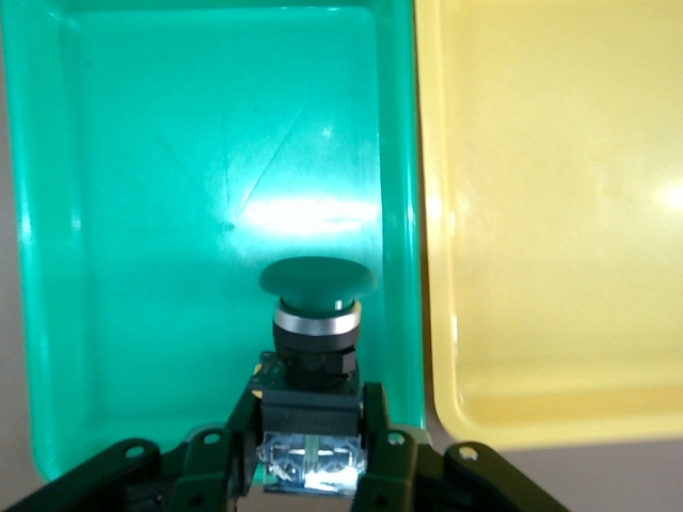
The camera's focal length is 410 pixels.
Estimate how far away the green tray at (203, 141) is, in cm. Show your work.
Real size ≈ 24.7 cm
Edge pixels: (20, 239), (418, 221)
Apparent size = √((418 - 20)² + (239 - 221)²) = 398 px
Distance from the camera = focal length · real size / apparent size = 410 · 24.7 / 398 = 25.4 cm
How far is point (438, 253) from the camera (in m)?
0.262
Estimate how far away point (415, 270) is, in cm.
26.5
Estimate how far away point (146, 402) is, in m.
0.286
